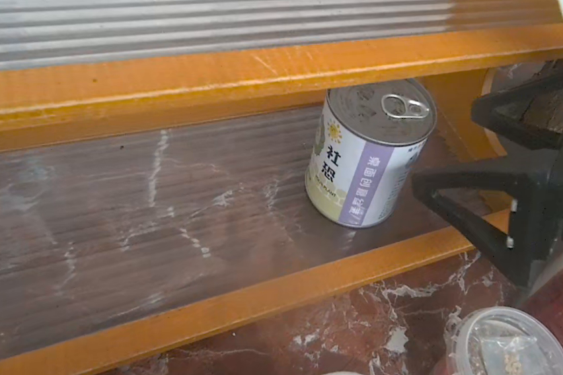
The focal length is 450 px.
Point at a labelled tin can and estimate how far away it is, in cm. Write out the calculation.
Position in the image: (367, 158)
Edge pixels: (315, 138), (413, 161)
Size in the image = √((413 − 315)² + (161 − 138)²) = 101 px
Actual size ≈ 6.6 cm
Distance = focal length × actual size ÷ size in the image = 450 × 6.6 ÷ 101 = 29.4 cm
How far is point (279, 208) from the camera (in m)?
0.350
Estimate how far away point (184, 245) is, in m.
0.315
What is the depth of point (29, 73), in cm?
16.3
